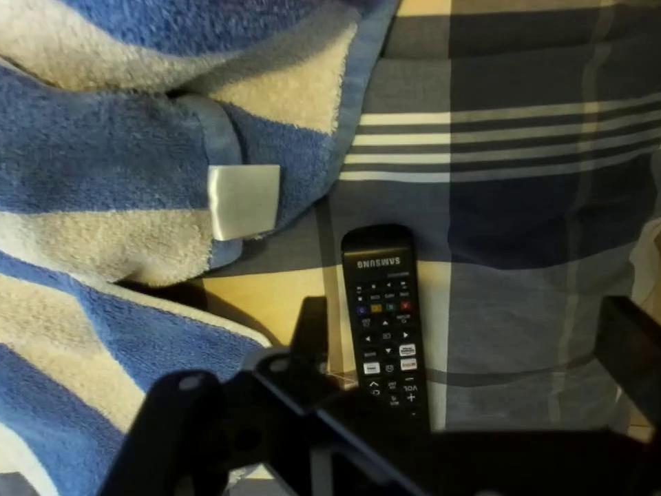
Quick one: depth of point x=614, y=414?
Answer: 13.5 inches
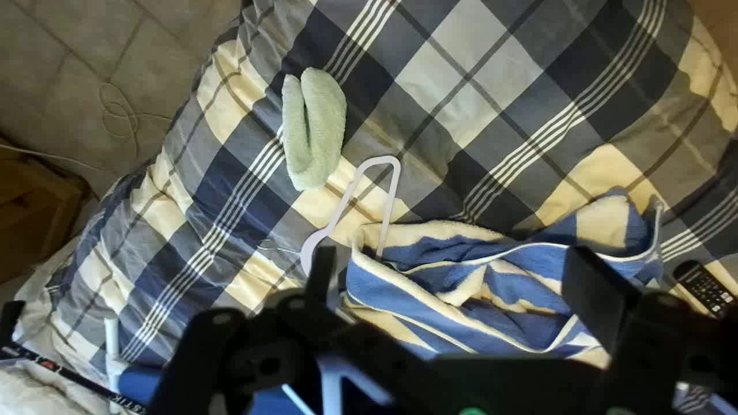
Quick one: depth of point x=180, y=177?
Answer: 31.0 inches
